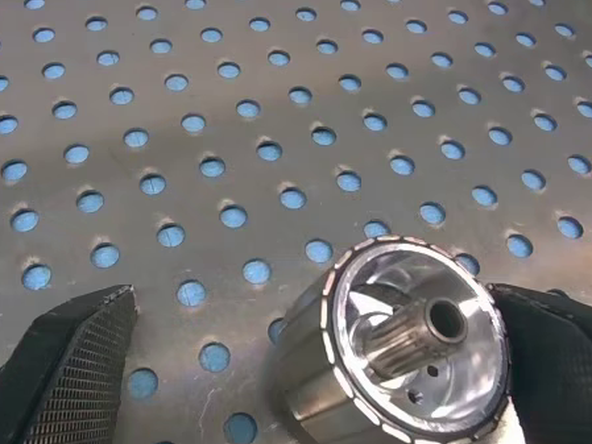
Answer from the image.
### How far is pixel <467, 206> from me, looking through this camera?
approximately 14.1 centimetres

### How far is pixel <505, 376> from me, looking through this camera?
approximately 8.5 centimetres

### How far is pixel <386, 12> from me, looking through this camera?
approximately 18.0 centimetres

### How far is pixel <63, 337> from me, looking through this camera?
approximately 7.0 centimetres

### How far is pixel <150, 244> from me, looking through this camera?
approximately 12.0 centimetres

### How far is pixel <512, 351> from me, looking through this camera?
approximately 9.2 centimetres

